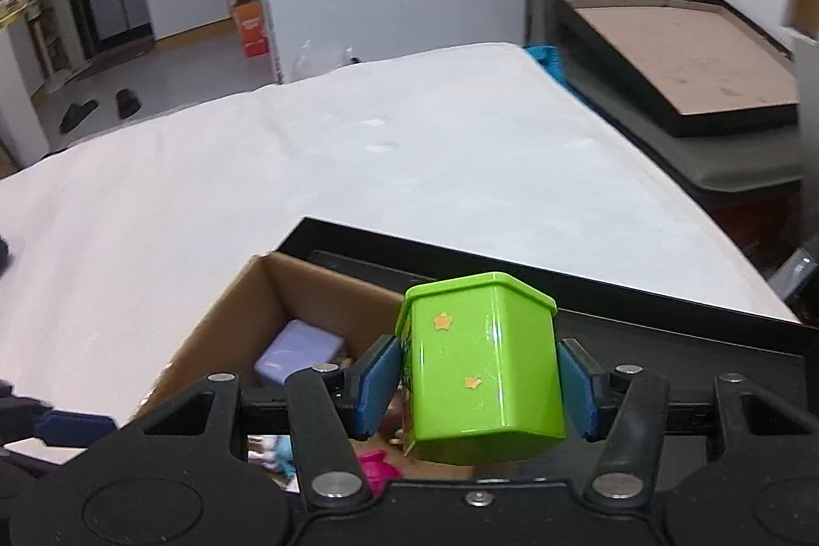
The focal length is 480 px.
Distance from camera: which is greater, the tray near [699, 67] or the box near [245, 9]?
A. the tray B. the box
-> B. the box
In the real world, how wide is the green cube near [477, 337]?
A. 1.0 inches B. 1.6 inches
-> B. 1.6 inches
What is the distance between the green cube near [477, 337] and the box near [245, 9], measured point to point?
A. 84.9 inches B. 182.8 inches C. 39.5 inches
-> A. 84.9 inches
